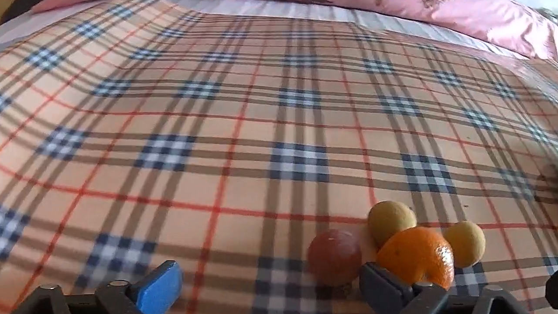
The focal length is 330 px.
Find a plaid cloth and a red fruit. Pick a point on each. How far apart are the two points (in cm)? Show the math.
Plaid cloth: pixel (145, 130), depth ≈ 25.1 cm
Red fruit: pixel (333, 257), depth ≈ 15.3 cm
Offset in the image plane ≈ 15.6 cm
Depth offset = 25.1 - 15.3 = 9.8 cm
Distance = √(offset in the image plane² + depth offset²) = √(15.6² + 9.8²) = 18.4 cm
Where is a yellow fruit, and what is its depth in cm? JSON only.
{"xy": [464, 237], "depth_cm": 16.0}
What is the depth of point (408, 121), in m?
0.277
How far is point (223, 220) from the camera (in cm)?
19.2
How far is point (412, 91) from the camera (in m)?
0.325
